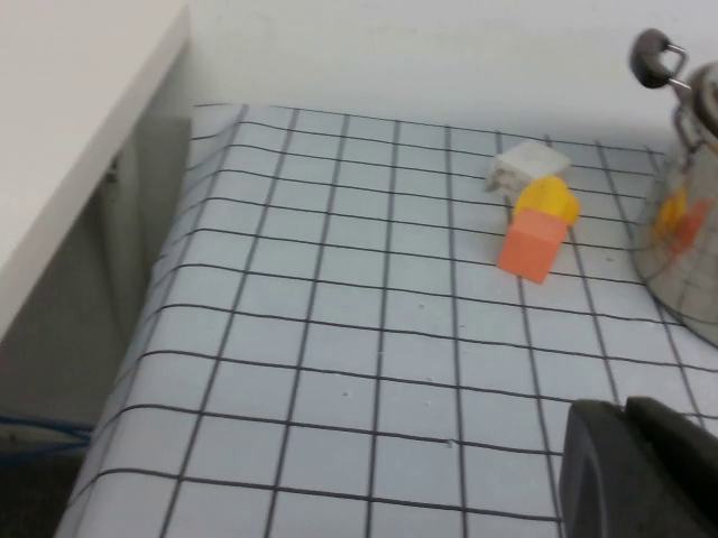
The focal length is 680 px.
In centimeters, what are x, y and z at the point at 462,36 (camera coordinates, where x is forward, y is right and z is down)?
(63.3, 10.0, -22.5)

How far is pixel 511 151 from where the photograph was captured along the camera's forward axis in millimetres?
595

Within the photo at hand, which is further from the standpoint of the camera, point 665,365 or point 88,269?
point 88,269

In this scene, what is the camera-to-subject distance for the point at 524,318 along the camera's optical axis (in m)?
0.466

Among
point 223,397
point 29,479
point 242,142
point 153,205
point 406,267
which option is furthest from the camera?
point 29,479

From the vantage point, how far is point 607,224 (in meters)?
0.569

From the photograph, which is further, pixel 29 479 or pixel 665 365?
pixel 29 479

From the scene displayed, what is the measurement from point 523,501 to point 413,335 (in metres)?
0.126

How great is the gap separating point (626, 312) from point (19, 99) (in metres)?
0.456

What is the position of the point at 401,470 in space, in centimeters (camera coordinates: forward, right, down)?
(36.3, 2.5, 10.3)

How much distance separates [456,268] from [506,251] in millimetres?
38

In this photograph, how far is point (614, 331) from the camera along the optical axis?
0.465 m

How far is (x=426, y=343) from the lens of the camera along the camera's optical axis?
1.430 feet

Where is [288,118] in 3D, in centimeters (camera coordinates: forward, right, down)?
(65.8, -6.4, -15.6)

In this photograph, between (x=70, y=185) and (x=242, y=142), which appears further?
(x=242, y=142)

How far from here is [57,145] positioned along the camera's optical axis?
1.469 ft

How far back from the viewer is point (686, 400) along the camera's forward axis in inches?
16.68

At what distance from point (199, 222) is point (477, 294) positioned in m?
0.214

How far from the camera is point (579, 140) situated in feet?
2.241

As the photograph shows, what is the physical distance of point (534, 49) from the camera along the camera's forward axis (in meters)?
0.639

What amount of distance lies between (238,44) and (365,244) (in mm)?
265

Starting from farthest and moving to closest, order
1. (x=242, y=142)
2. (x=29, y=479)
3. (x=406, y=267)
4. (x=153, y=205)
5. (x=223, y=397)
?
(x=29, y=479)
(x=153, y=205)
(x=242, y=142)
(x=406, y=267)
(x=223, y=397)

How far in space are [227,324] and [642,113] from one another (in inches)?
18.80
